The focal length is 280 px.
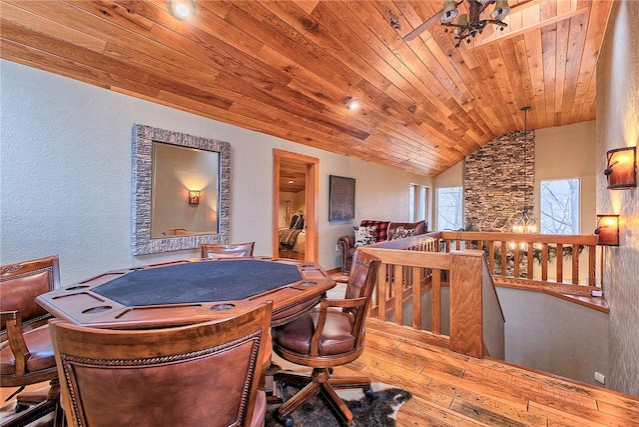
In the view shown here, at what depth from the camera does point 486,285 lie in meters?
2.31

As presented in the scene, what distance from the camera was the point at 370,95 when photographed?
379cm

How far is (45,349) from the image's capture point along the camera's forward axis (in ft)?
4.21

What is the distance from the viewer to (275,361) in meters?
2.10

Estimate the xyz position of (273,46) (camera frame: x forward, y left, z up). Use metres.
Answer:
(2.64, 0.43, 1.56)

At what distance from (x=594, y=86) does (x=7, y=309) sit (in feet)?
24.2

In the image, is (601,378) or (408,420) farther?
(601,378)

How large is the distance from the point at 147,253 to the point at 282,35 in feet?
8.01

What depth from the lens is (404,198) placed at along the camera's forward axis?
7.48 meters

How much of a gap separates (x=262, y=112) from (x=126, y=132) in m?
1.49

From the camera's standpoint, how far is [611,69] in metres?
2.85

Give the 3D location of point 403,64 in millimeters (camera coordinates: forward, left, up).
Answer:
(3375, -1008, 1777)

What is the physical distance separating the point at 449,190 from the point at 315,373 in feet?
26.8

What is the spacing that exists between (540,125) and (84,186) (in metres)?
8.73

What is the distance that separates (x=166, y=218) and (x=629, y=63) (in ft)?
13.9

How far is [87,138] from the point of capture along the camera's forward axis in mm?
2416

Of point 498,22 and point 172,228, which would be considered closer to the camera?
point 498,22

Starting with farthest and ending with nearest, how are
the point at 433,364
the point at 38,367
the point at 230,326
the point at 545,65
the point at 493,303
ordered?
1. the point at 545,65
2. the point at 493,303
3. the point at 433,364
4. the point at 38,367
5. the point at 230,326

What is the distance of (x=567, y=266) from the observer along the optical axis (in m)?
6.00

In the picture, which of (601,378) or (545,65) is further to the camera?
(545,65)

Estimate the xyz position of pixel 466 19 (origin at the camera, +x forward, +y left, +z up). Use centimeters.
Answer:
(253, -132, 173)

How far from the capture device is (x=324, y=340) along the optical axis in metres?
1.45

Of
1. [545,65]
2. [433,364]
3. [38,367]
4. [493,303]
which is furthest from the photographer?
[545,65]
